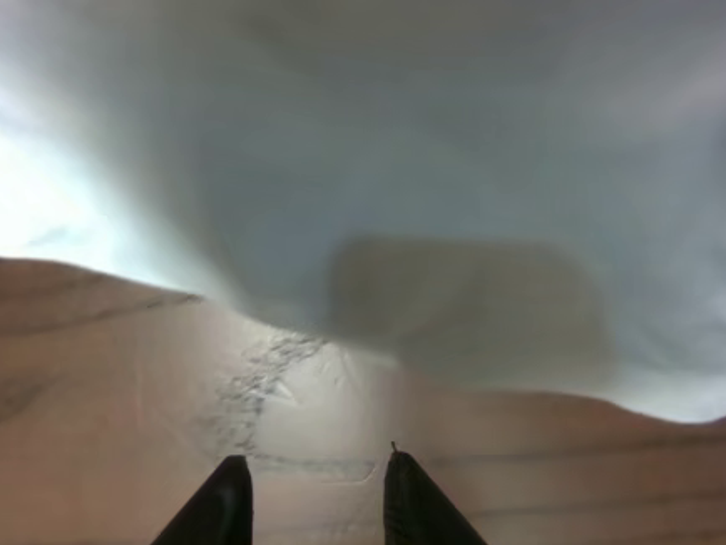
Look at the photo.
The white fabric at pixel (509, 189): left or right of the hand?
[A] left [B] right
[B]
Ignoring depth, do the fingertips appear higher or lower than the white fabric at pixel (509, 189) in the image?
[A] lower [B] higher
[A]
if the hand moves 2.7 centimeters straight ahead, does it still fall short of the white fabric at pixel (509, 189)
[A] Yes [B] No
[A]
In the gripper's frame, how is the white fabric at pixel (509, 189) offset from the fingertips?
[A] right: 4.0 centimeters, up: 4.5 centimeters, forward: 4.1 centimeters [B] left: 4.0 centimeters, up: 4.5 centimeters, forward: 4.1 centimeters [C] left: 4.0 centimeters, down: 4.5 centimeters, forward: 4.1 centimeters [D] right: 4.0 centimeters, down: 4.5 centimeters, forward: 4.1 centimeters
[A]
